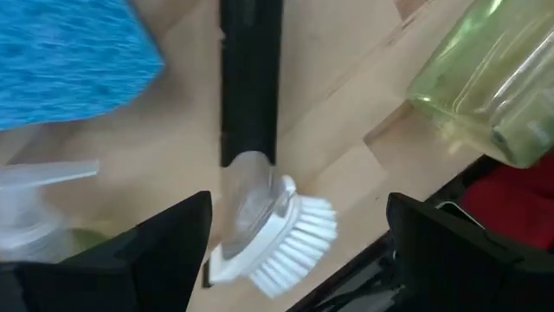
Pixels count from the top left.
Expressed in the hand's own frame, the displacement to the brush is 0.4 inches left, 1.2 inches down and 1.1 inches forward.
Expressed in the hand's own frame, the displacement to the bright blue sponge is 3.4 inches left, 2.1 inches up and 0.7 inches forward.
